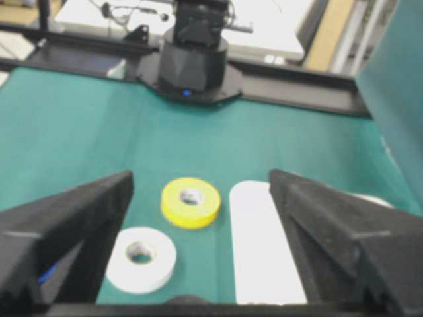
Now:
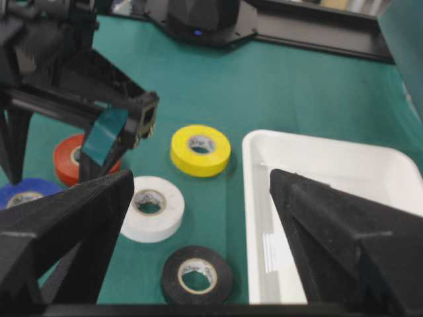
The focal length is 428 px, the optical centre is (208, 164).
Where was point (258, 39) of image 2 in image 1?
[244, 99]
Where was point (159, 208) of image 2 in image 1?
[150, 258]
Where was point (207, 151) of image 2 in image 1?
[197, 203]
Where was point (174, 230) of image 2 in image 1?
[165, 281]
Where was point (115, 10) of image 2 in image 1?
[110, 74]
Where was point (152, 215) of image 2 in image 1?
[144, 265]
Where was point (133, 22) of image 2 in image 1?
[125, 85]
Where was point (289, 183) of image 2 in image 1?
on the gripper
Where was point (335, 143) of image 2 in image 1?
hidden
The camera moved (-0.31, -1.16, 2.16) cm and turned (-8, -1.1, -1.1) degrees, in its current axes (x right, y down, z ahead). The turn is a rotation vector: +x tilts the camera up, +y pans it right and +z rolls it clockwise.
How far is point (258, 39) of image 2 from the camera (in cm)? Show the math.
In image 1: (244, 99)
Lens distortion: small
With the camera's turn undone = (244, 99) rotated by (8, 1.1, 1.1) degrees = (255, 37)
Shift in x = 255 - 258 = -3 px, too small to triangulate
Estimated depth ≈ 76.0 cm
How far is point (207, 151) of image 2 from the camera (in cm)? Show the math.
In image 1: (197, 203)
Lens distortion: small
With the camera's turn undone = (197, 203) rotated by (8, 1.1, 1.1) degrees = (205, 143)
Shift in y = 143 - 151 = -8 px, too small to triangulate
Estimated depth ≈ 53.2 cm
